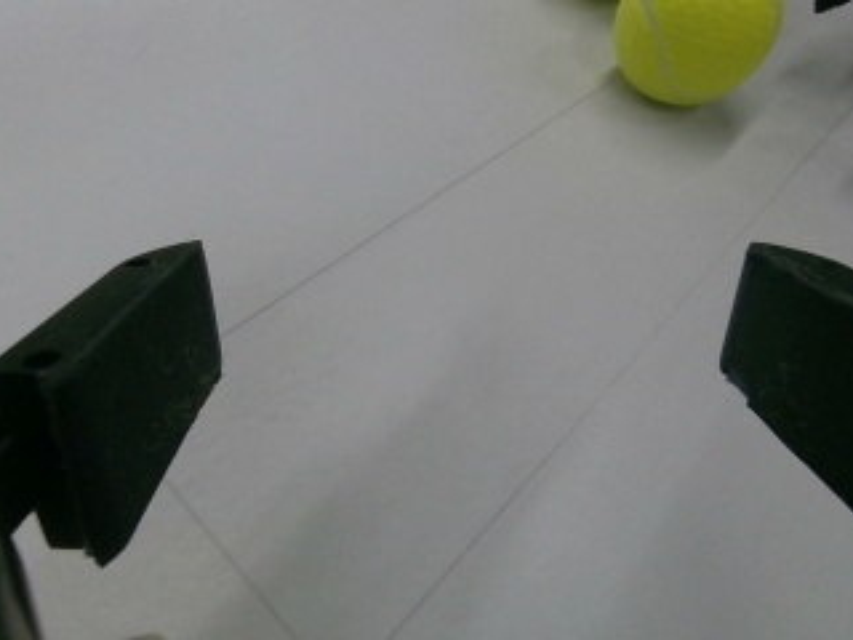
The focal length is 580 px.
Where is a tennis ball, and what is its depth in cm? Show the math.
Location: (691, 44)
Endpoints: (617, 53), (766, 53)
Apparent span = 766 - 617 = 149 px
Physical span ≈ 6.0 cm
Distance = focal length × physical span / apparent span = 580 × 6.0 / 149 = 23.4 cm
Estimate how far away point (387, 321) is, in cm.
18.2
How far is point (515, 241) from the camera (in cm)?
21.0
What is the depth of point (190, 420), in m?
0.087
